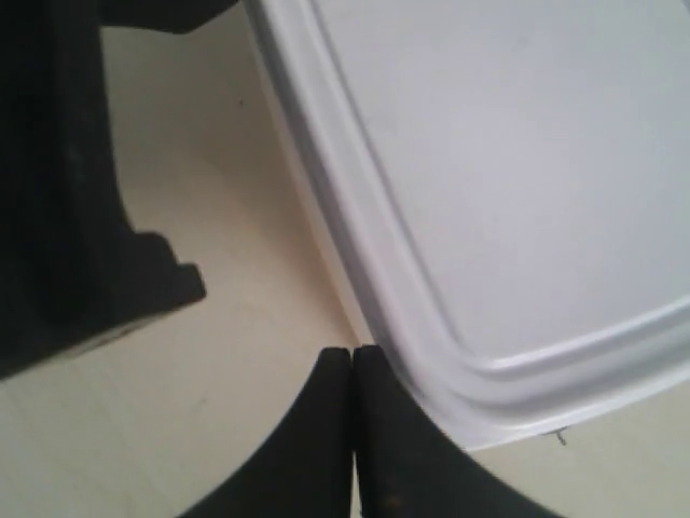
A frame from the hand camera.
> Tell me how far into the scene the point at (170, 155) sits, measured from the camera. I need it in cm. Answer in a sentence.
The z-distance from the camera to the point at (170, 155) is 19.1 centimeters.
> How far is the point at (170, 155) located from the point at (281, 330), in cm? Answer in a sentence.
Taking depth into account, the point at (170, 155) and the point at (281, 330) are 7.4 centimeters apart.
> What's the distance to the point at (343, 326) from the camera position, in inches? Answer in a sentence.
Seen from the camera, the point at (343, 326) lies at a depth of 7.2 inches.
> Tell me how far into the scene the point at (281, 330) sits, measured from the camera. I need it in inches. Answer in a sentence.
Relative to the camera, the point at (281, 330) sits at a depth of 7.1 inches.
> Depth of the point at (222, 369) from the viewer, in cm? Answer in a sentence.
The point at (222, 369) has a depth from the camera of 17.3 centimeters.
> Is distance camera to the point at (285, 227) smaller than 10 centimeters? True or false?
false
